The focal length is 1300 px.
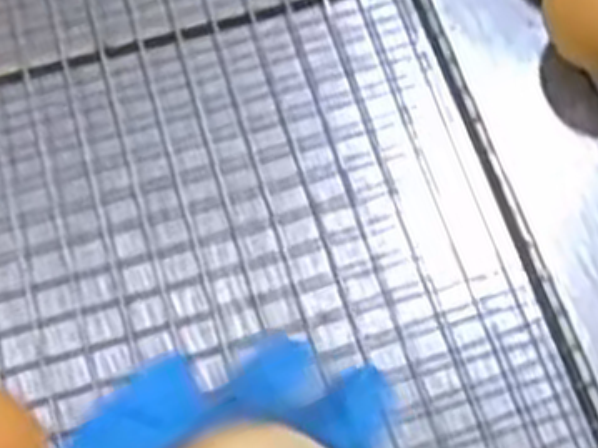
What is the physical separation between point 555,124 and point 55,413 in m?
0.286

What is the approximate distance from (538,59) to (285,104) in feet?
0.456

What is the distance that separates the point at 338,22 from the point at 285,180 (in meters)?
0.104

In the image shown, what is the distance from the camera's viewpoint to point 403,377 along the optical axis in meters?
0.619

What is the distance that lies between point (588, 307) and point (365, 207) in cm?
12.5

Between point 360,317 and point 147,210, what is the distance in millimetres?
124

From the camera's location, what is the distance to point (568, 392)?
23.70 inches

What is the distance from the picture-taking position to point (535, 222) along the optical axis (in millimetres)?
642

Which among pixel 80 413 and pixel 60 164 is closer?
pixel 80 413

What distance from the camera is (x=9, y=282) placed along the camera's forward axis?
664 mm

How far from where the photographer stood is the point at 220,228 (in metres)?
0.668

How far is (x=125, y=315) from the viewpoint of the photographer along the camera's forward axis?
651 millimetres

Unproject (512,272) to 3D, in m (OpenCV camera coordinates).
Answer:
(0.105, 0.024, 0.636)

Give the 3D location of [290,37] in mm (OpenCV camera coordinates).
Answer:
(-4, -102, 721)

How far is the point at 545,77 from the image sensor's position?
0.694m

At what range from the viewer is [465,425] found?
60.5cm

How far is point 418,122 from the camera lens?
687mm

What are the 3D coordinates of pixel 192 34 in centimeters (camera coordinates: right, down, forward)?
(-5.7, -10.4, 72.7)

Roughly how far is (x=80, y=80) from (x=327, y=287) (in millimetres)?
183
